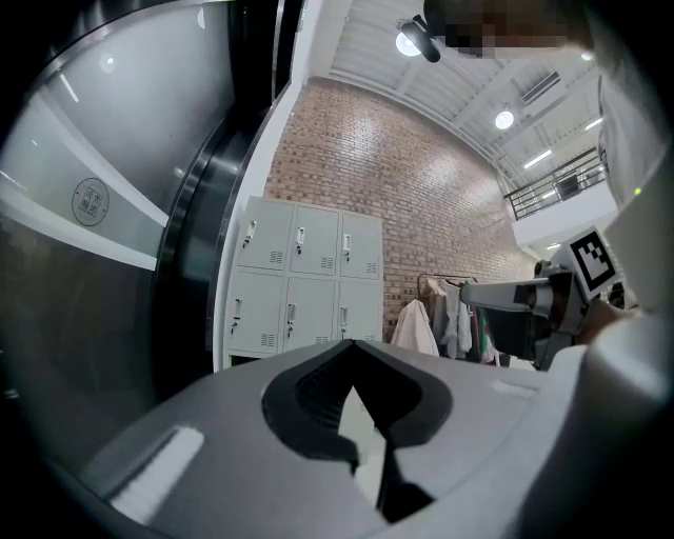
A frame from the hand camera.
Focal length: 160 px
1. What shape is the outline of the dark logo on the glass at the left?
The logo has a round outline.
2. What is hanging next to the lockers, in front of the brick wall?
Clothes are hanging on a rack next to the lockers.
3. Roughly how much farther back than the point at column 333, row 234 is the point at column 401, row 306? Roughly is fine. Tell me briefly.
The point at column 401, row 306 sits 0.6m further back.
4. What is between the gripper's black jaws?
A thin, flat white piece is between the gripper's black jaws.
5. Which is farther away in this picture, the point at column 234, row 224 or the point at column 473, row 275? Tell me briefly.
The point at column 473, row 275 is farther.
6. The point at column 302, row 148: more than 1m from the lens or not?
Yep.
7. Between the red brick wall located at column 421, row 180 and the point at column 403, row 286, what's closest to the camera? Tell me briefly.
The point at column 403, row 286 is closer to the camera.
